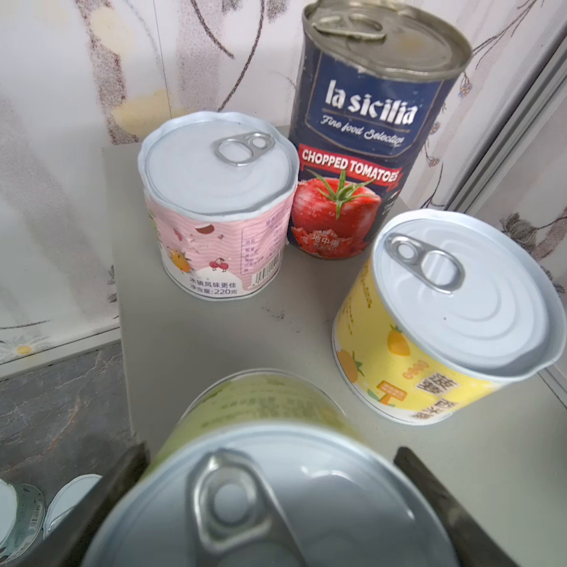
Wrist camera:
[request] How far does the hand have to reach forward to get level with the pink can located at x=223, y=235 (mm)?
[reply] 71 millimeters.
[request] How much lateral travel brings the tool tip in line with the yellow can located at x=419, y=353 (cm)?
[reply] Right 5.5 centimeters.
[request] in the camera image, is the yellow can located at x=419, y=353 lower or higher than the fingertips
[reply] Higher.
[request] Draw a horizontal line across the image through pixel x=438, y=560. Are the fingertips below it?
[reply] No.
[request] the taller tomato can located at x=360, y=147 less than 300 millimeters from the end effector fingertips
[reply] Yes.
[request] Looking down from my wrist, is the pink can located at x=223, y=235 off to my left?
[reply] Yes.
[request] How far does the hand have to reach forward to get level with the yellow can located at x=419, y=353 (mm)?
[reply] 28 millimeters.
